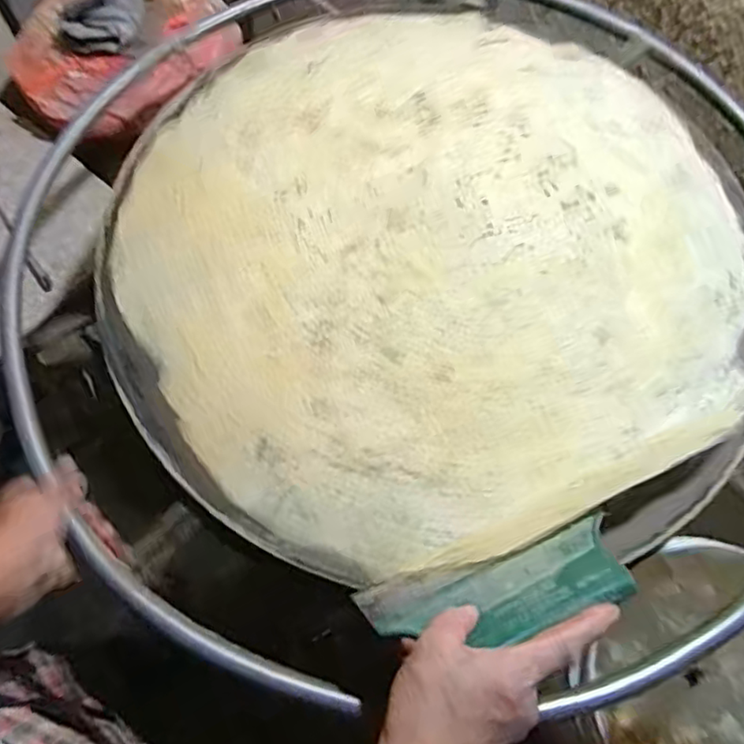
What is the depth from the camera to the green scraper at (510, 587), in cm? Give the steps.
Edge pixels: (383, 636), (616, 558)
Actual size parallel to the image plane ≈ 16.8 cm
Size in pixels = sqrt((616 - 383)^2 + (636 - 558)^2) = 246 px
Focal length ≈ 620 px
Depth = focal length * actual size / size in pixels = 620 * 16.8 / 246 = 42.3 cm
